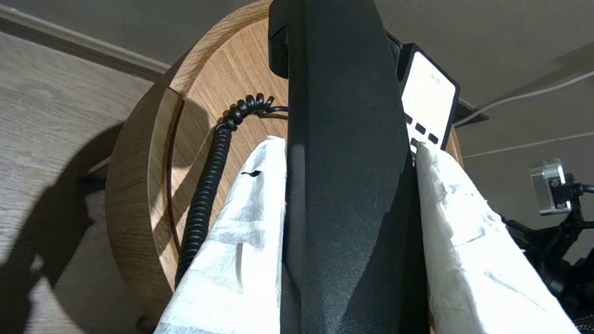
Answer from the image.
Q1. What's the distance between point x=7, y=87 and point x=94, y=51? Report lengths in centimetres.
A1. Estimated: 15.8 centimetres.

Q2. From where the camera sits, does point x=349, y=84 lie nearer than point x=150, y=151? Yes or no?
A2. yes

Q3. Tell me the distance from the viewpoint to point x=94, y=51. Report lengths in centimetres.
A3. I'd say 83.3 centimetres.

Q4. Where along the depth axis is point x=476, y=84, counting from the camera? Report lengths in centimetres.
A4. It's about 80.5 centimetres away.

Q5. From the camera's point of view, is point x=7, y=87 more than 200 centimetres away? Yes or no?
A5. no

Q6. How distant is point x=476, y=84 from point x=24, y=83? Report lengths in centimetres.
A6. Roughly 81.3 centimetres.

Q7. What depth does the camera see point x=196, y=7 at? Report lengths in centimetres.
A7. That's 66.5 centimetres.

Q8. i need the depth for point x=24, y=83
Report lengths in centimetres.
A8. It's 80.1 centimetres away.

